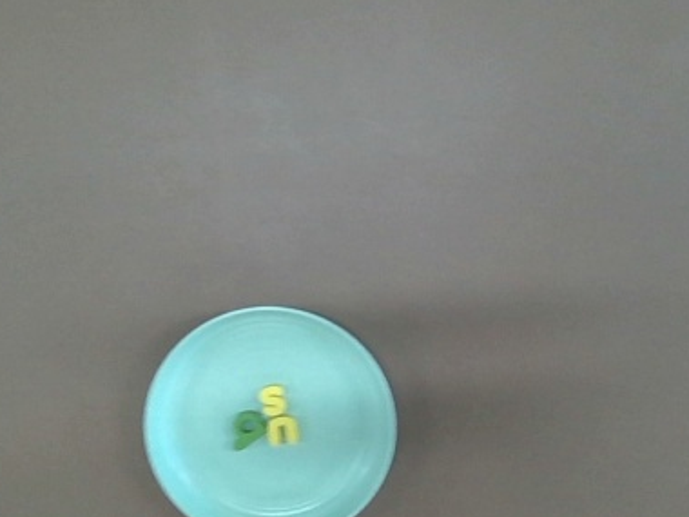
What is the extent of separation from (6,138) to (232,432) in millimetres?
297

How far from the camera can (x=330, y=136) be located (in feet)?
1.83

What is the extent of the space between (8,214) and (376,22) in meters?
0.33

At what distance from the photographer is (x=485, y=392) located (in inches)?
22.55

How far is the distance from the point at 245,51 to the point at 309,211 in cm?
13.2

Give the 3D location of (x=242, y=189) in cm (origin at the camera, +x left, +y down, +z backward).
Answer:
(8.2, -5.4, -56.0)

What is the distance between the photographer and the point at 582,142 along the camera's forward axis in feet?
1.83

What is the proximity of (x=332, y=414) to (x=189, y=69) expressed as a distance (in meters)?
0.30

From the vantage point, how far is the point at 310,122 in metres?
0.56

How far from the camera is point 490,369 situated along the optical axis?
1.875ft

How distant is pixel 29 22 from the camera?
0.55m

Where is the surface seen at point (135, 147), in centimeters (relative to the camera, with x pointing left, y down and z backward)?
(16.6, -8.7, -55.7)

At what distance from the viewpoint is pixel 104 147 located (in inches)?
21.92

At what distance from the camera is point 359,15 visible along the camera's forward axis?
1.809 feet

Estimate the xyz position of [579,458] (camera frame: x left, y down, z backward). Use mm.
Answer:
(-195, 166, -577)

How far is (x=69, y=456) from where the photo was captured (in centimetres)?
57.5

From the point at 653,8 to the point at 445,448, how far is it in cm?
38.0

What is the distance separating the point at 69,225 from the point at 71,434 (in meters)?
0.17
